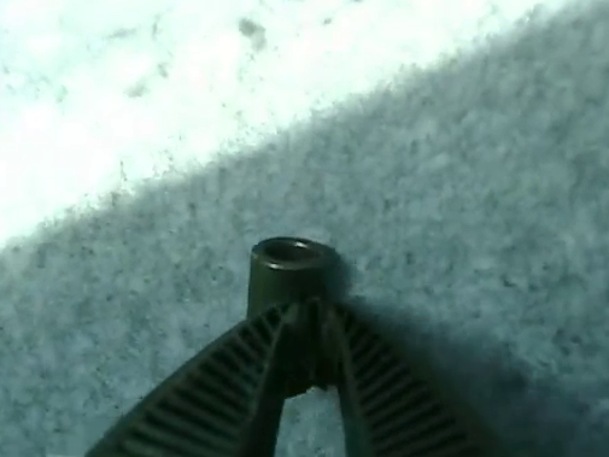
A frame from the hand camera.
The range from the camera to the dark sleeve located at (290, 269) is 12.3cm.
In camera coordinates, the spot at (509, 192) has a depth of 11.2cm.
A string stretched from the spot at (509, 192) to the dark sleeve located at (290, 269) would measure 5.1cm.
The spot at (520, 367) has a depth from the camera of 12.3cm.
The photo places the spot at (175, 306) at a depth of 15.2cm.
As the crow flies, the spot at (229, 387) to the spot at (520, 367) is 6.9cm.
distance from the spot at (175, 306) to the spot at (393, 392) is roughly 7.8cm
Along the camera's viewing axis, the spot at (66, 229) is 15.8cm out.
